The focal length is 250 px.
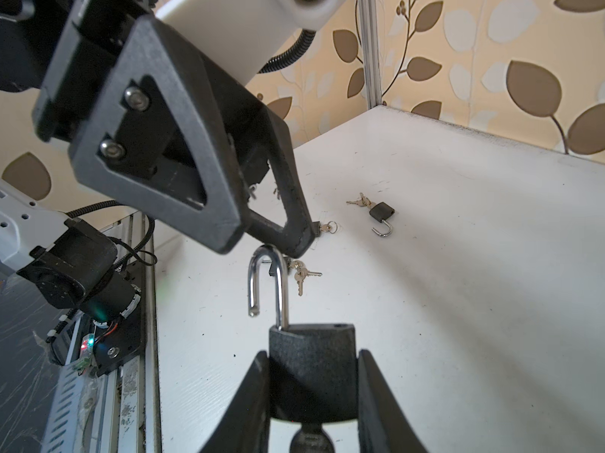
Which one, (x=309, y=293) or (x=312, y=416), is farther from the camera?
(x=309, y=293)

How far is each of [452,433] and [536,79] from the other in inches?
21.70

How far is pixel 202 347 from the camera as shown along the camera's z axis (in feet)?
1.16

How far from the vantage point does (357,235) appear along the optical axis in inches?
16.38

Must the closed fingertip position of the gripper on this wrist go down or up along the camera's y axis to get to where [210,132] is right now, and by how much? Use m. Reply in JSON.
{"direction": "up", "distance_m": 0.078}

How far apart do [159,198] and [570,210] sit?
49.7 cm

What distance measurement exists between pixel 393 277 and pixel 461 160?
297 millimetres

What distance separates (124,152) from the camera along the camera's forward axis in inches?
4.11

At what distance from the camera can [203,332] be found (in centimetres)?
36.9

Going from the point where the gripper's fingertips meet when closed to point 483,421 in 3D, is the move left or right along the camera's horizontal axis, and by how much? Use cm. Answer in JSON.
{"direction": "right", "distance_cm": 15.7}

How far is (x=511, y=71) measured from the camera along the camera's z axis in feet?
1.51

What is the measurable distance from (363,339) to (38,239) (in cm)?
40.5

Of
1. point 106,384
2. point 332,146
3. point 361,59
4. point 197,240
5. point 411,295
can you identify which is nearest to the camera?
point 197,240

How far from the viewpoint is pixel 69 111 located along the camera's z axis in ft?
0.36

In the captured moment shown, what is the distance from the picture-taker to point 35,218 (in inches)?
12.85

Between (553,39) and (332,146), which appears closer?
(553,39)

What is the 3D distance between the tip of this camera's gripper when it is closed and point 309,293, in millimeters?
273

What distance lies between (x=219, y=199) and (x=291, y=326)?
0.05 metres

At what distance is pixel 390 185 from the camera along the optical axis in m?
0.48

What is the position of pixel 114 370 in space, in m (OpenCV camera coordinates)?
(-0.253, 0.182, 0.362)

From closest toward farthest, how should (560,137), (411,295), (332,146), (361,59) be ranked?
(411,295)
(560,137)
(332,146)
(361,59)

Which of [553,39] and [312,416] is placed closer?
[312,416]

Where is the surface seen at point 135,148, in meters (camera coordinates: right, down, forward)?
(-0.067, -0.030, 0.105)

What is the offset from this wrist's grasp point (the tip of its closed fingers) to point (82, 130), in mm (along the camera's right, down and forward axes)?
(-97, -87, 17)

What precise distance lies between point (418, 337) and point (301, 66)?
2.220ft

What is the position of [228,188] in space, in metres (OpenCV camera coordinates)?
(-0.024, -0.012, 0.083)

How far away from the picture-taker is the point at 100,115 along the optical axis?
9.9cm
